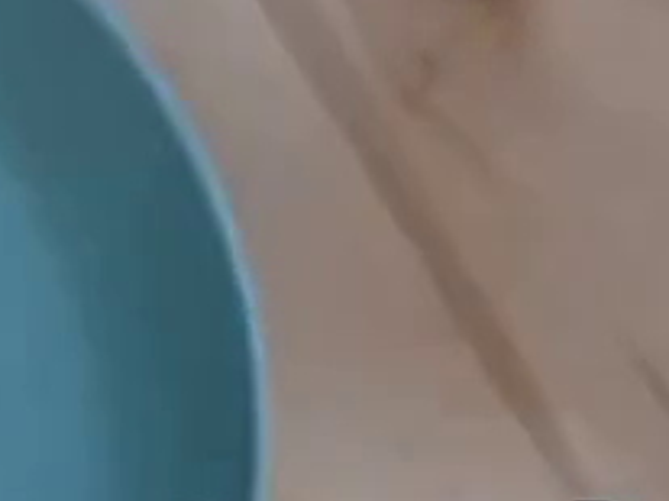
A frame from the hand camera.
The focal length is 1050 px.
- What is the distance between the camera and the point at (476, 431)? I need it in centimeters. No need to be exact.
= 18
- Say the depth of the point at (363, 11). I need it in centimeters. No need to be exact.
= 17
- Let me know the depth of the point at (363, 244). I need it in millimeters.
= 175
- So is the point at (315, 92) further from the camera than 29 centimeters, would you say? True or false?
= false
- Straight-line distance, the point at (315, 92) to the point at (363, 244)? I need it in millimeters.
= 26
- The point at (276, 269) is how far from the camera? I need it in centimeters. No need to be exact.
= 18
